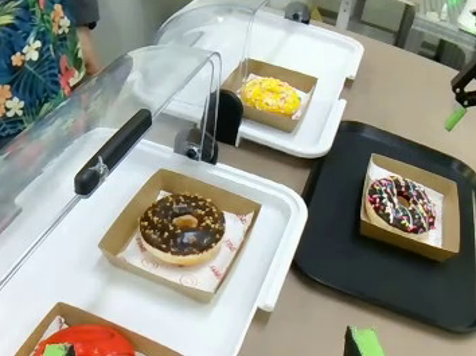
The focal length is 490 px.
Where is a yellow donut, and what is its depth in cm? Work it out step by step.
Pixel: (269, 94)
Opposite edges: (242, 89), (301, 100)
Size in pixels = sqrt((301 - 242)**2 + (100 - 89)**2) = 60 px
True size ~ 9.1 cm
Distance = focal length * true size / size in pixels = 490 * 9.1 / 60 = 74.3 cm
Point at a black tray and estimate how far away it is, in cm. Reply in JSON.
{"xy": [445, 294], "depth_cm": 51.1}
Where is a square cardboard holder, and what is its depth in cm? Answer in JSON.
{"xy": [377, 229], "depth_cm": 54.4}
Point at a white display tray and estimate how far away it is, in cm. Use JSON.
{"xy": [320, 53], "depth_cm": 92.1}
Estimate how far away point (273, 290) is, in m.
0.475
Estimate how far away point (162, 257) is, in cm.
49.4
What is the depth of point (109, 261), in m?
0.487
